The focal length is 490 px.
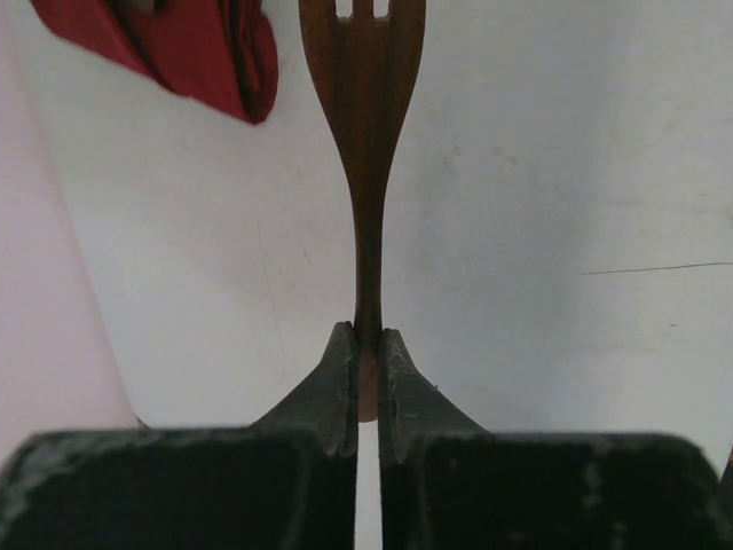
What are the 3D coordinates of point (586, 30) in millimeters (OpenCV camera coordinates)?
(86, -95, 188)

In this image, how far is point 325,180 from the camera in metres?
0.310

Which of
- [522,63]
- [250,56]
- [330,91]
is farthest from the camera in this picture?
[250,56]

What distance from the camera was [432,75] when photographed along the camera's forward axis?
237mm

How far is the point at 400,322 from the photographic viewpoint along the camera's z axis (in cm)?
31.2

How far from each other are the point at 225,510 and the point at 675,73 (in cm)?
20.7

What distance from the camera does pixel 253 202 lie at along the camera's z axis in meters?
0.367

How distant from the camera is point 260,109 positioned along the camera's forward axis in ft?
1.016

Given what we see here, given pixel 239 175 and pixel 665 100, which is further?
pixel 239 175

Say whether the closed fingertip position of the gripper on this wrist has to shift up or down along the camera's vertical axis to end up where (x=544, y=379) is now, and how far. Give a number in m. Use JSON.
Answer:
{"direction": "down", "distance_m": 0.037}

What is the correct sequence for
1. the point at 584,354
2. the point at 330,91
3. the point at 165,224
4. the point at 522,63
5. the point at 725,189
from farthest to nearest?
the point at 165,224, the point at 584,354, the point at 522,63, the point at 725,189, the point at 330,91

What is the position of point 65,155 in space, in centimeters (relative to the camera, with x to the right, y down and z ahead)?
(-34.1, -13.6, 56.5)

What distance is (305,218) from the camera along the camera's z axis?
1.100ft

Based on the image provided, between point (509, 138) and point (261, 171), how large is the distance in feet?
0.611

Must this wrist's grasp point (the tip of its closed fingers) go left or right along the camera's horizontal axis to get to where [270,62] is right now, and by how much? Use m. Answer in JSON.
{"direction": "left", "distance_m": 0.060}

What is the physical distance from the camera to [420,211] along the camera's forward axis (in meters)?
0.270

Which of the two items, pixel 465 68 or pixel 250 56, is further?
pixel 250 56

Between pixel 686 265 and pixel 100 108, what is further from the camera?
pixel 100 108

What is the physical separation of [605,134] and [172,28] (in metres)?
0.262

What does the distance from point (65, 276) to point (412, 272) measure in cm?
55.8

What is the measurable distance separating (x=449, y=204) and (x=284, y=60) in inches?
5.34

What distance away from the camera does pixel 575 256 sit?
223 millimetres

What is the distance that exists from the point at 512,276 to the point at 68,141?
0.523 meters

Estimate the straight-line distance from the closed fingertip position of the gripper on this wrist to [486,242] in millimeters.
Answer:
122

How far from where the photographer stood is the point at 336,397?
0.089m

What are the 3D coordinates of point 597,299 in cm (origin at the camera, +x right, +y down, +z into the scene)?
(10.6, 1.1, 22.3)

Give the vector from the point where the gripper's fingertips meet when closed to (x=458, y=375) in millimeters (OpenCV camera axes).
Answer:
(53, 42, 147)
